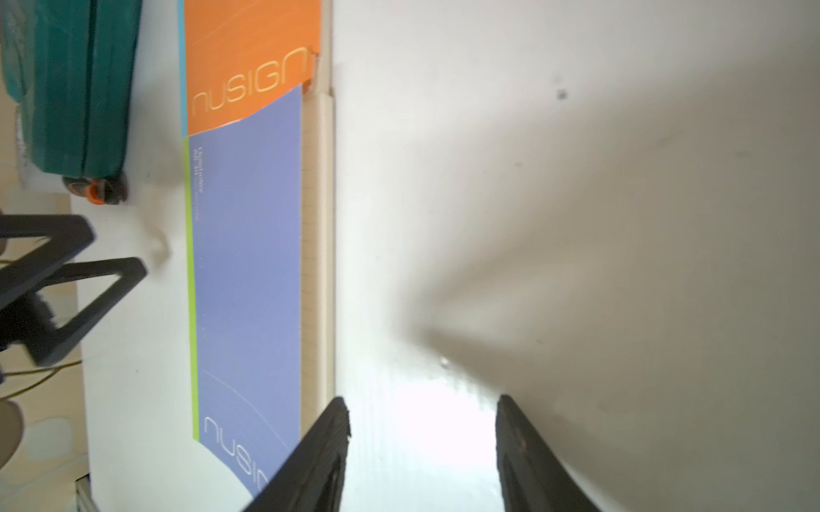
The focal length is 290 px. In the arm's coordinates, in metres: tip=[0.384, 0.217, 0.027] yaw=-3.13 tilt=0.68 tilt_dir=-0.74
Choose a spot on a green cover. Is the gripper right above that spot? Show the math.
Green cover: pixel (81, 88)
Going straight down, the gripper lands at: (438, 392)
Offset right in the picture: about -0.328 m
Offset up in the picture: about 0.181 m
Picture right, in the arm's axes = (cos(yaw), sin(yaw)) = (cos(-3.13), sin(-3.13)) = (-1.000, -0.012)
Picture up, in the arm's axes = (-sin(yaw), cos(yaw)) = (0.012, -1.000)
Move = offset right * picture right + offset up * picture up = -0.328 * (-1.000, -0.012) + 0.181 * (0.012, -1.000) = (0.330, -0.177) m
Target = tip + move = (0.384, 0.217) + (0.330, -0.177) = (0.714, 0.040) m
Length of the move = sqrt(0.330^2 + (-0.177)^2) = 0.374 m
Lined up (within 0.02 m)? 0.374 >= 0.02, so no
